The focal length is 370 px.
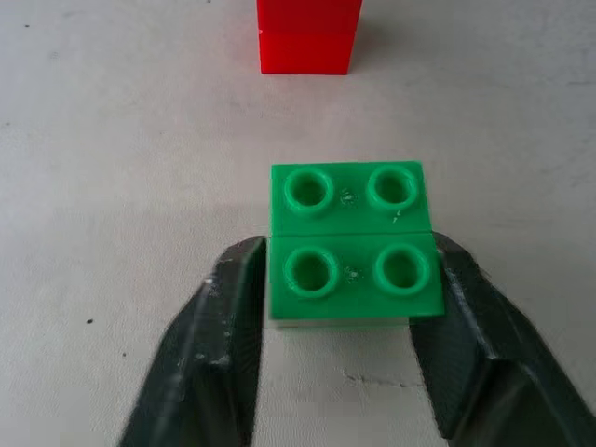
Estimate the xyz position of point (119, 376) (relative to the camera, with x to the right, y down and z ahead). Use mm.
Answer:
(-50, 43, 103)

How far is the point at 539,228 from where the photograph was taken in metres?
0.12

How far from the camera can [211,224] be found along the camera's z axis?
0.12m

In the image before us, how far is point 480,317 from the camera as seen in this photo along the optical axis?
6.5cm

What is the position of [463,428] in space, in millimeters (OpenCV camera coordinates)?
(31, 38, 67)

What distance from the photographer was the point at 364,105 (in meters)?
0.13

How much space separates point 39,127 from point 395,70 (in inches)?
5.17

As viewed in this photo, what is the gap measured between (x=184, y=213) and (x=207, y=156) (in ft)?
0.07

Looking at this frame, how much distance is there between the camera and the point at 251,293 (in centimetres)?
7.9

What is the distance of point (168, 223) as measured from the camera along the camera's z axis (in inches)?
4.63

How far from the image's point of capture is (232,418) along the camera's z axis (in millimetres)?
64

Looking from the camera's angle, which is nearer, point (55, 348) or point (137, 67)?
point (55, 348)

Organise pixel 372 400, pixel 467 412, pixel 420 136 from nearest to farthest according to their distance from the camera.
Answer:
pixel 467 412 < pixel 372 400 < pixel 420 136

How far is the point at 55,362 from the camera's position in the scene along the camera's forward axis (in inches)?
4.08

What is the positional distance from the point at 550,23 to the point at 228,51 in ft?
0.43

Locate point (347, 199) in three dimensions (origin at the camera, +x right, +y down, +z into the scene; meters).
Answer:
(0.011, -0.006, 0.083)

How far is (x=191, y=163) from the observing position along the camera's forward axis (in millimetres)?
125

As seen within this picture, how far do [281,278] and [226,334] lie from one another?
0.02m

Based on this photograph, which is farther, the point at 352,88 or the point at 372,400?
the point at 352,88

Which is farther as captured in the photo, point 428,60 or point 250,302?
point 428,60

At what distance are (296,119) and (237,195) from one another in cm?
3.5

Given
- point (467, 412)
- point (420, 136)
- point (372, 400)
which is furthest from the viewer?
point (420, 136)

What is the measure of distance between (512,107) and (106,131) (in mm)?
148
